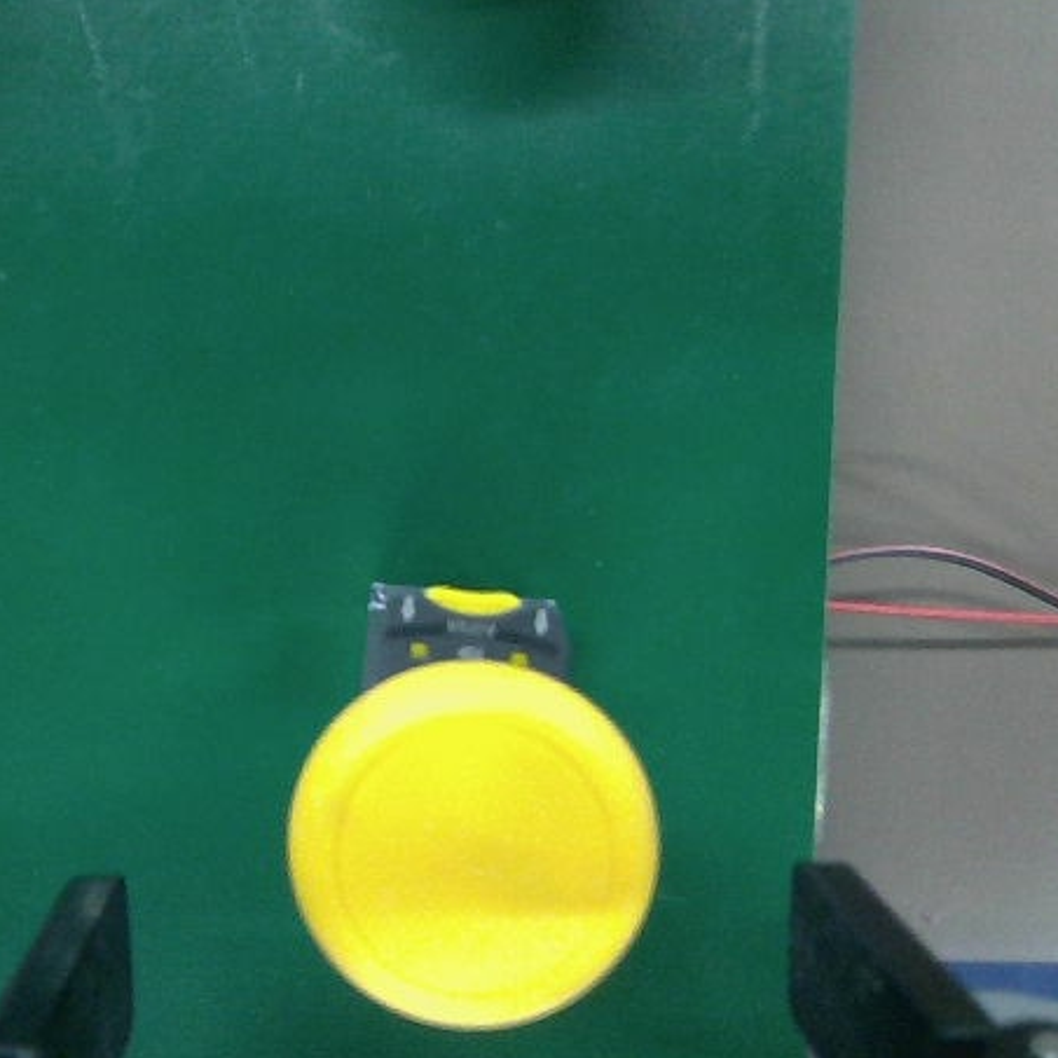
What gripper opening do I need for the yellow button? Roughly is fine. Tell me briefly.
The breadth of the yellow button is about 5 centimeters.
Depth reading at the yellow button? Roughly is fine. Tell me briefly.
Relative to the camera, the yellow button sits at a depth of 14 centimeters.
